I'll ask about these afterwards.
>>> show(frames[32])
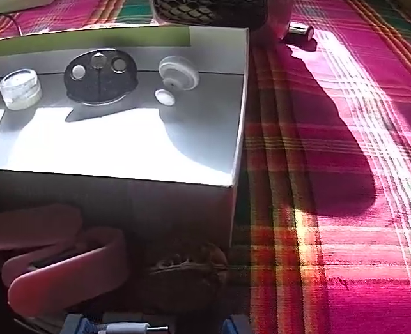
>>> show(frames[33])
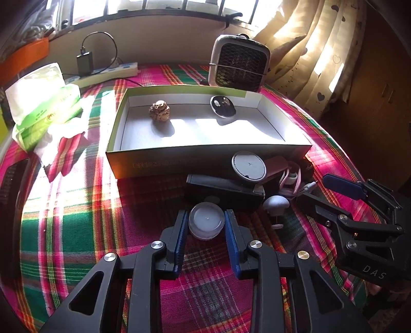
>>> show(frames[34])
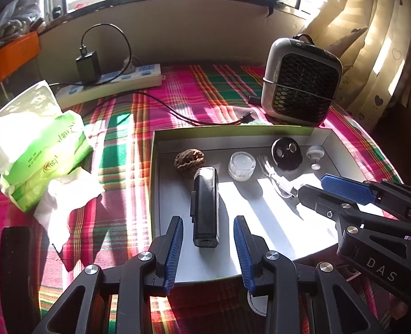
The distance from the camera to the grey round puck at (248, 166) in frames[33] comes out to 134 millimeters.
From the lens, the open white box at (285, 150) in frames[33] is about 167 millimeters away.
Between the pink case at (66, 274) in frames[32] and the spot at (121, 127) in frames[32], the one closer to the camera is the pink case at (66, 274) in frames[32].
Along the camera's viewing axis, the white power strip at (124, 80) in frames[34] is 299 millimeters out.
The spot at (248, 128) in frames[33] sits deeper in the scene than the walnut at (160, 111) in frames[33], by 47 millimeters.
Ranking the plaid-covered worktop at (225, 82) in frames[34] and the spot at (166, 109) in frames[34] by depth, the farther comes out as the plaid-covered worktop at (225, 82) in frames[34].
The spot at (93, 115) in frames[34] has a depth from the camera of 265 millimeters.
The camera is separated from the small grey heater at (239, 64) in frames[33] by 247 millimeters.
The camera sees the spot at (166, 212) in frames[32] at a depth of 145 millimeters.
